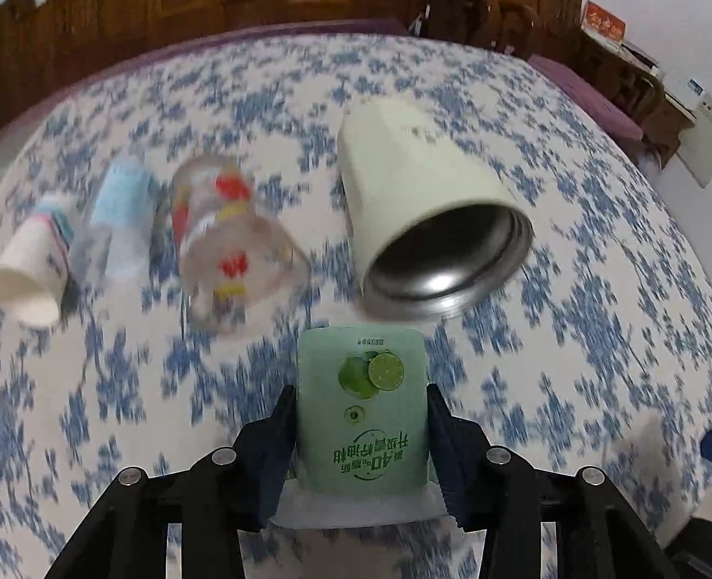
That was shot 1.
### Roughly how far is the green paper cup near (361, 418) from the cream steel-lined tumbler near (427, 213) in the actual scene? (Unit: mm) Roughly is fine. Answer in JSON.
{"result_mm": 77}

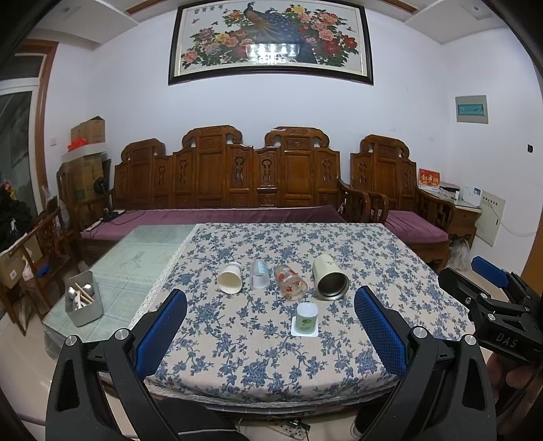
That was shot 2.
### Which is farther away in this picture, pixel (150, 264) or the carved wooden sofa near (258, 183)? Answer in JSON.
{"result": "carved wooden sofa near (258, 183)"}

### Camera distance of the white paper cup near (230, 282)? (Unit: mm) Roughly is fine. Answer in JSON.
{"result_mm": 555}

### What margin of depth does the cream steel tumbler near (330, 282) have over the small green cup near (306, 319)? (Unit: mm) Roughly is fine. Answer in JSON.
{"result_mm": 142}

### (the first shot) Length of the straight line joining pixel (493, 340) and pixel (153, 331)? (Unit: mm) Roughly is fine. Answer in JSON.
{"result_mm": 210}

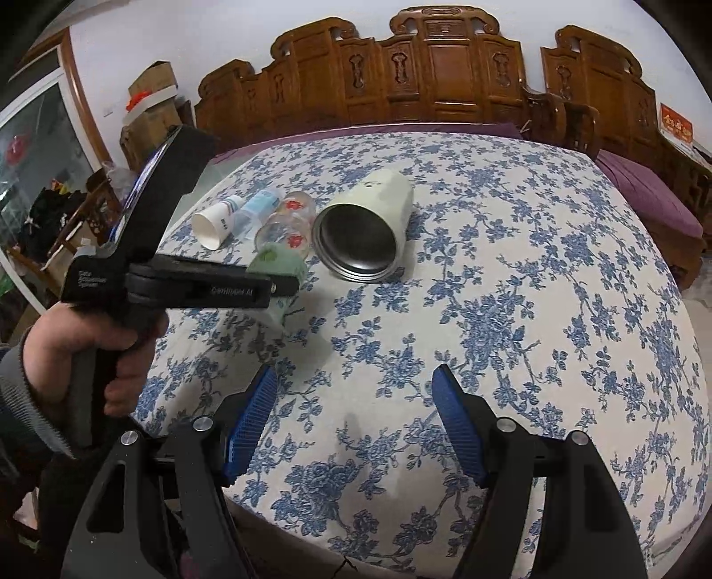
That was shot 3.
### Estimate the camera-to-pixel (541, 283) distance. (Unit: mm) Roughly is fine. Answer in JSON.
{"result_mm": 239}

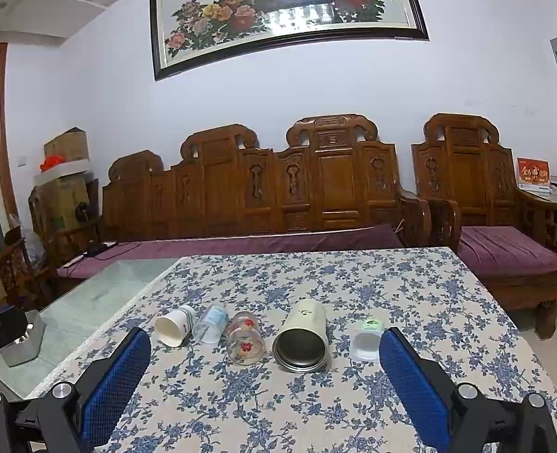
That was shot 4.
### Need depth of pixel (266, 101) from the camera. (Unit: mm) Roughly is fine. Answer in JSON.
{"result_mm": 1609}

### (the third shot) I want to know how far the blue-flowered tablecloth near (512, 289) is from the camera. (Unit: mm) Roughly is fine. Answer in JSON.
{"result_mm": 243}

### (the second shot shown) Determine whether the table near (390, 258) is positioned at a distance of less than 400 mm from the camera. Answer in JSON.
{"result": false}

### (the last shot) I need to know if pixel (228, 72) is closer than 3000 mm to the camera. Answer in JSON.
{"result": true}

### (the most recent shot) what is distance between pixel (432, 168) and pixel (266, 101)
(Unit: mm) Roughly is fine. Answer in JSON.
{"result_mm": 1050}

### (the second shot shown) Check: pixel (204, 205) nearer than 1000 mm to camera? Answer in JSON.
{"result": false}

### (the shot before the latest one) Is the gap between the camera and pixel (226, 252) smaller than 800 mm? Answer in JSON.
{"result": true}

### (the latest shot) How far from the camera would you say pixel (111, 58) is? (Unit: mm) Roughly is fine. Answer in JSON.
{"result_mm": 1718}

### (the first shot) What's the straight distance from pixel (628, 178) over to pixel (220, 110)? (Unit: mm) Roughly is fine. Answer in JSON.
{"result_mm": 543}

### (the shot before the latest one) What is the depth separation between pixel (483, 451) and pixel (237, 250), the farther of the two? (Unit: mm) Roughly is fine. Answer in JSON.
{"result_mm": 317}

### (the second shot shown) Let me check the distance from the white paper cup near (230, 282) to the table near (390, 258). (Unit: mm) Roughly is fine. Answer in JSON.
{"result_mm": 607}

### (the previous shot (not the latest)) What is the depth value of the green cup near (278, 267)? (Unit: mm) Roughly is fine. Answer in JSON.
{"result_mm": 223}

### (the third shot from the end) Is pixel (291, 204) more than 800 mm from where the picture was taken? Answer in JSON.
{"result": true}

